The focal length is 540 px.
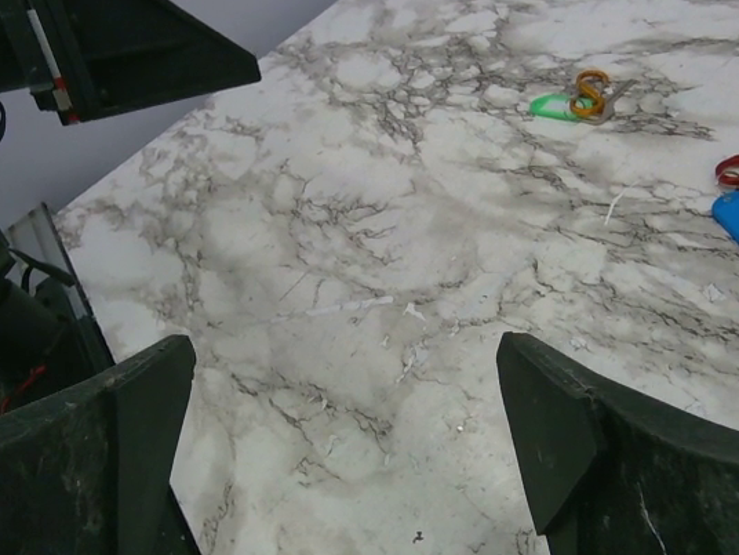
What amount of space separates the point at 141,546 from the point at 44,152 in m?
0.666

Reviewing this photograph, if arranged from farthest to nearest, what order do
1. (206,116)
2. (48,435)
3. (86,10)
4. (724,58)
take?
(206,116) → (724,58) → (86,10) → (48,435)

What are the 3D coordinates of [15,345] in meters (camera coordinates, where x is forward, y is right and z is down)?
(0.413, -0.272, 0.052)

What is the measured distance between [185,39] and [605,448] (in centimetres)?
24.0

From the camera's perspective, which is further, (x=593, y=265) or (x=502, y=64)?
(x=502, y=64)

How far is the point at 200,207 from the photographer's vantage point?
1.688 ft

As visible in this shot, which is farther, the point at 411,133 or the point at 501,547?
the point at 411,133

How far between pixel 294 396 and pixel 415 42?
0.405 metres

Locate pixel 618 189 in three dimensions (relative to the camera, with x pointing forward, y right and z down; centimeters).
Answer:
(33.0, 15.2, -5.3)

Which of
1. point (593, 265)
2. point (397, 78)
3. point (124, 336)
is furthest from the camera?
point (397, 78)

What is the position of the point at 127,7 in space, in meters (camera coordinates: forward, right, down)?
(0.229, -0.103, -0.115)

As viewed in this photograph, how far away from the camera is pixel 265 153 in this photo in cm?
53.1

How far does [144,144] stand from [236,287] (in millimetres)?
386

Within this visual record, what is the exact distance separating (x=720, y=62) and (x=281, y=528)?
40.5 cm

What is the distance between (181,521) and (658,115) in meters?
0.387

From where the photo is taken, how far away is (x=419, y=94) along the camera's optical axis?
1.609 feet

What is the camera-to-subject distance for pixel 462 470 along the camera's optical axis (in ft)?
0.845

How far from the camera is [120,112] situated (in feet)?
0.770

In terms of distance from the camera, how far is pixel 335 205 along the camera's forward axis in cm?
43.2

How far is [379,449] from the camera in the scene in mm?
281

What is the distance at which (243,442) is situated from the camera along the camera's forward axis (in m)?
0.318

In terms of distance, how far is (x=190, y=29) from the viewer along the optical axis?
24.3 cm

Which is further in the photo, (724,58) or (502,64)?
(502,64)
